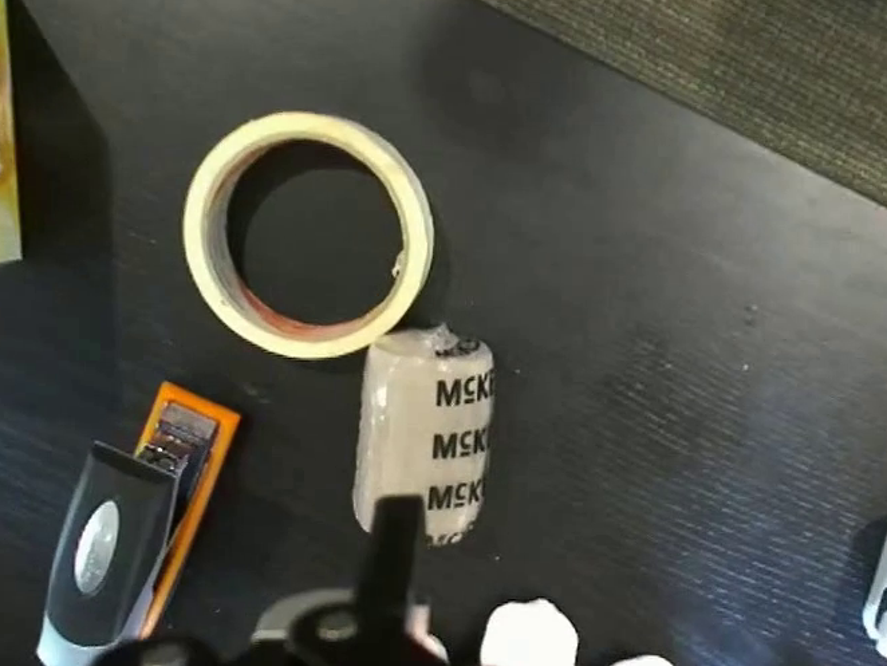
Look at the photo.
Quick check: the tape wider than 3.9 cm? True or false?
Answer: true
